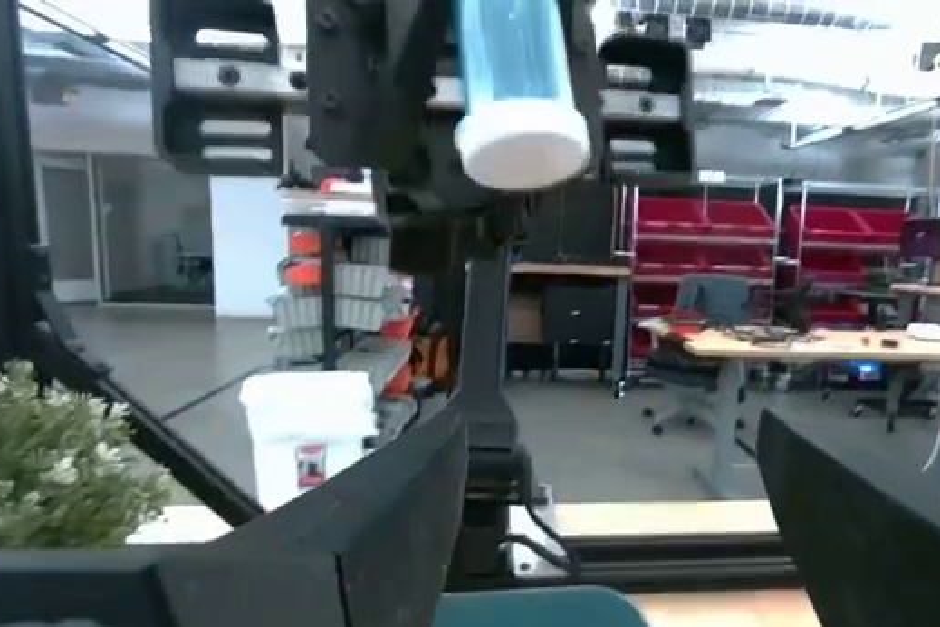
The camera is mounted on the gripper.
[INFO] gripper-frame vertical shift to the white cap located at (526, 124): 0.053 m up
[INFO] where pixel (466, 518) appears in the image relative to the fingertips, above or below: below
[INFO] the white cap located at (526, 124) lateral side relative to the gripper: left
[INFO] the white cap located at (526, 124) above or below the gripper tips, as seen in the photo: above
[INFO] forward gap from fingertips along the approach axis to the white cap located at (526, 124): 0.036 m
